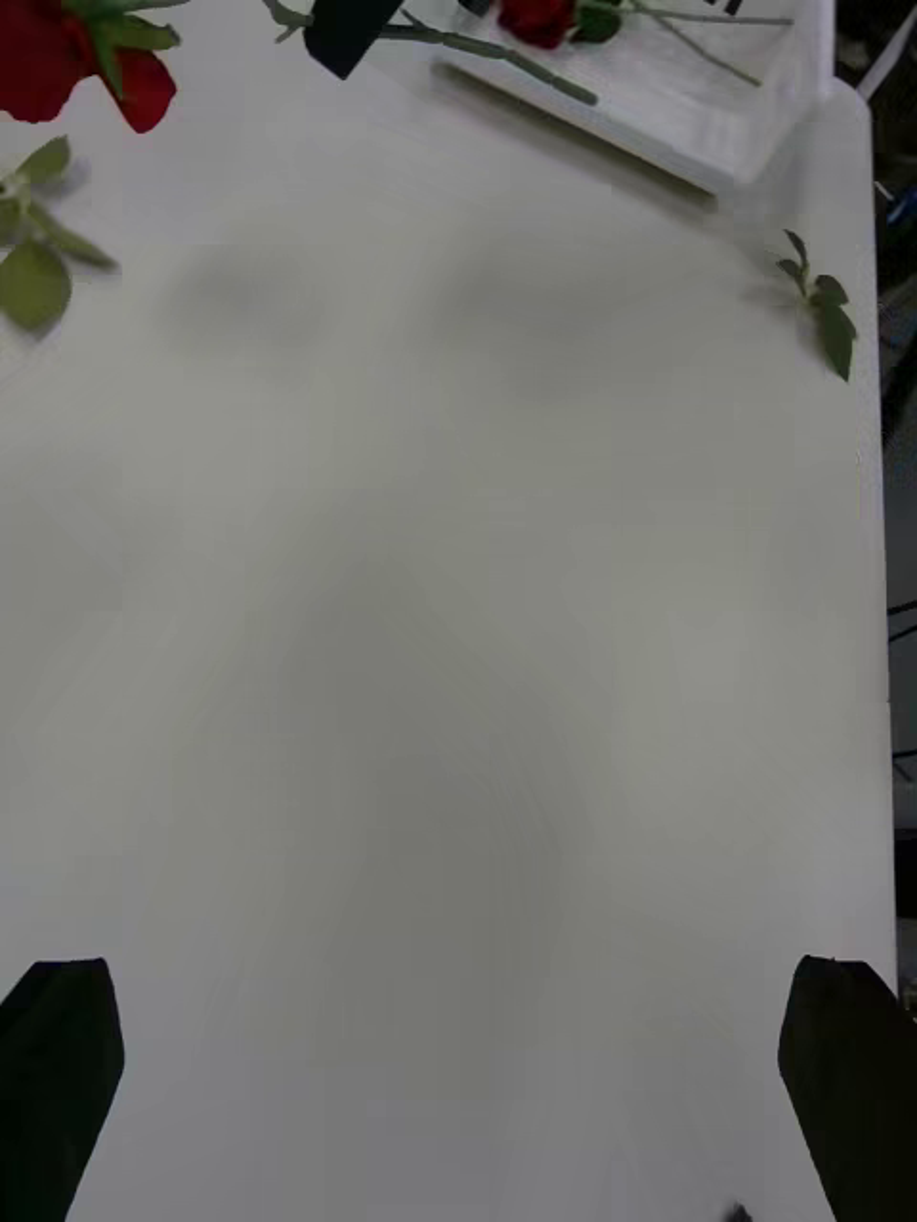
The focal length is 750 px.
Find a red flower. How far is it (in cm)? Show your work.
Position in the image: (539, 23)
Edge pixels: (499, 24), (574, 24)
Span in pixels = 574 - 499 = 75 px
Real span ≈ 7.3 cm
Distance from the camera = focal length * real span / span in pixels = 750 * 7.3 / 75 = 73.0 cm
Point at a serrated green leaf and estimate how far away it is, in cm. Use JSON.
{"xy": [33, 287], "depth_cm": 45.7}
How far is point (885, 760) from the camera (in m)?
0.497
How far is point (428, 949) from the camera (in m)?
0.365
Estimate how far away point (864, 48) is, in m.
2.970
